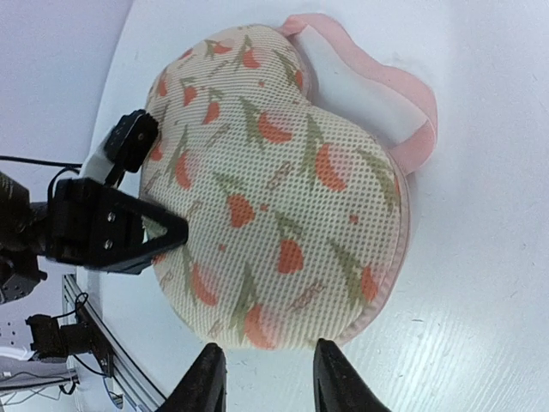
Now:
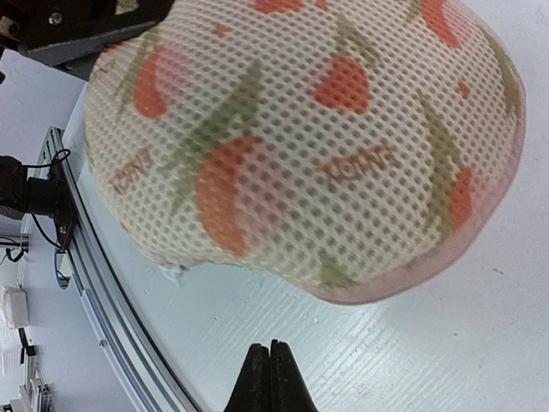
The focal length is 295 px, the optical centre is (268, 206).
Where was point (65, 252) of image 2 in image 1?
[112, 378]
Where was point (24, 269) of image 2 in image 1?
[80, 398]
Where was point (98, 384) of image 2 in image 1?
out of view
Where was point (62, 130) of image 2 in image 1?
[74, 275]
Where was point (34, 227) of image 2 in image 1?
[79, 364]
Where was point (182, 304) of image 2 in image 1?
hidden
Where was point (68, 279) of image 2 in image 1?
[121, 397]
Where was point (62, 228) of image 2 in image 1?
[103, 361]
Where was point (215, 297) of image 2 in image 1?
[231, 389]
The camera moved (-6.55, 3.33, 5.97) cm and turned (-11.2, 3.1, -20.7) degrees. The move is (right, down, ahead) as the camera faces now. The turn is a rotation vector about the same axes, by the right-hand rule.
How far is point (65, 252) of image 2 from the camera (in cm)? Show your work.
Same point in image 1: (112, 378)
Lens distortion: too large to triangulate
Depth ~ 40.2 cm
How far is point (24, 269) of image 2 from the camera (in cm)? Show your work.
Same point in image 1: (80, 398)
Lens distortion: too large to triangulate
Depth ~ 60.0 cm
